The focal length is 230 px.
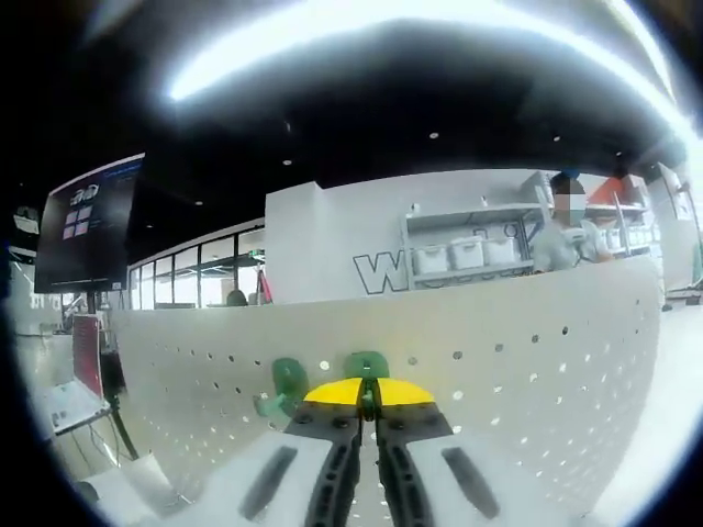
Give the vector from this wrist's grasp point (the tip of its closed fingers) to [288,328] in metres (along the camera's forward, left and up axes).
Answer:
(0.007, 0.059, 0.019)

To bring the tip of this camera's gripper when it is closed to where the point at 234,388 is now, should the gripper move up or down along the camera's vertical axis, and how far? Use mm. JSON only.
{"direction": "down", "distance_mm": 34}

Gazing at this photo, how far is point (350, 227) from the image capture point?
280.8 cm

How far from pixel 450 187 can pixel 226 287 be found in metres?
3.948

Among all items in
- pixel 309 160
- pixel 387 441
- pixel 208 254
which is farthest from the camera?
pixel 208 254

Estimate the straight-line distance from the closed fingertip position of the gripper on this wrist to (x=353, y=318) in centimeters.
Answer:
3.3

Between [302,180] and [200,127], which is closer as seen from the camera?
[200,127]

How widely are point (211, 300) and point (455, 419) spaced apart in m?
4.679

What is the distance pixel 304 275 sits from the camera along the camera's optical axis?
261.5 centimetres

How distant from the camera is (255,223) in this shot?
363.4 cm

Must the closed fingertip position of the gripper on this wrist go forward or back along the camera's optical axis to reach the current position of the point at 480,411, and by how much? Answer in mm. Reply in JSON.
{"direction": "back", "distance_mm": 18}

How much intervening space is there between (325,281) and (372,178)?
1465mm

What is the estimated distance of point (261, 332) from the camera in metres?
0.138

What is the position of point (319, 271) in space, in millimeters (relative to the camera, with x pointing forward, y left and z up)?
(2593, 526, -21)

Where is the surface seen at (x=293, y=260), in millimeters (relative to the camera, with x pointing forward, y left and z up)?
(2662, 850, 108)

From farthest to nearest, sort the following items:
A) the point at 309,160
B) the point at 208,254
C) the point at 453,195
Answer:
the point at 208,254 > the point at 453,195 > the point at 309,160

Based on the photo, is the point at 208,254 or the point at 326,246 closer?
the point at 326,246

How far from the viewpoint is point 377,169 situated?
2.705 m

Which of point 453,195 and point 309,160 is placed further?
point 453,195

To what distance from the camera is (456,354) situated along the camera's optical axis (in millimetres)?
117

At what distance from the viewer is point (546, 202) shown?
71.74 inches

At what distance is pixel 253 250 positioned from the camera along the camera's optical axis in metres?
3.646

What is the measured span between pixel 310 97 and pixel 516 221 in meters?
2.607

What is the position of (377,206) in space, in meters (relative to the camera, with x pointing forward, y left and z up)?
(2.781, -0.142, 0.772)

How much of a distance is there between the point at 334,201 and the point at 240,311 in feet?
9.560

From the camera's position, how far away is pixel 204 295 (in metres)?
3.740

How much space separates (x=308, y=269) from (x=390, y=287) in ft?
3.166
